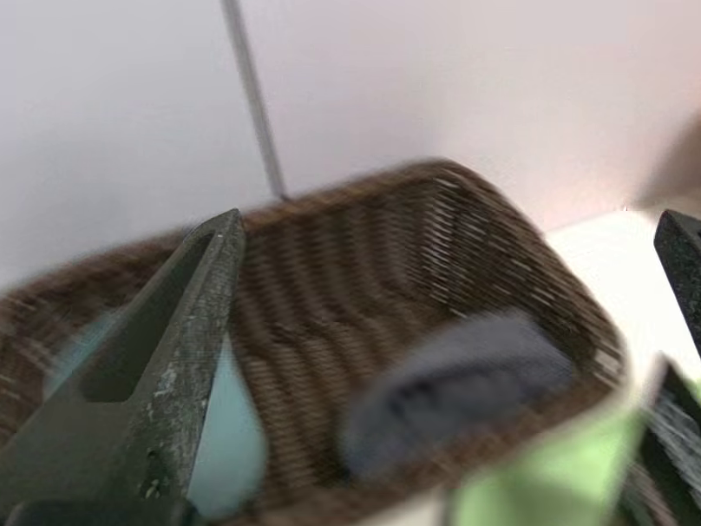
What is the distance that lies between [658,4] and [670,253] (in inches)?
12.79

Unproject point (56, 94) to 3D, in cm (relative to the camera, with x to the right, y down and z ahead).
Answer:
(-14.1, -8.2, 27.9)

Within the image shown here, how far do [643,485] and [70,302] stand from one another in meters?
0.308

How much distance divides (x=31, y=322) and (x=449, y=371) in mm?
232

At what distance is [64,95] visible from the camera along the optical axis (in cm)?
28.1

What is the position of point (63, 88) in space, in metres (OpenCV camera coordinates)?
(-0.138, -0.085, 0.278)

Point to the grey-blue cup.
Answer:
(222,429)

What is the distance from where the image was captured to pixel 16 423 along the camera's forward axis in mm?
293

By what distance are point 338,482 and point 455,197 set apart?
183mm

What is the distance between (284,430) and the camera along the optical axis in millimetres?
343

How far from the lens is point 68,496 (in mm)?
64

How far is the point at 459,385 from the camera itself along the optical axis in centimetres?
26.6

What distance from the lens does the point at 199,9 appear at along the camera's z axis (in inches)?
10.77

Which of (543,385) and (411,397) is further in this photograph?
(411,397)

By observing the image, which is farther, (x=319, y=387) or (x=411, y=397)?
(x=319, y=387)

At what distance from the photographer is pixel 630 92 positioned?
39.2 cm

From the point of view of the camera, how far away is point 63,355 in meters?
0.342

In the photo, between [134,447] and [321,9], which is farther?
[321,9]
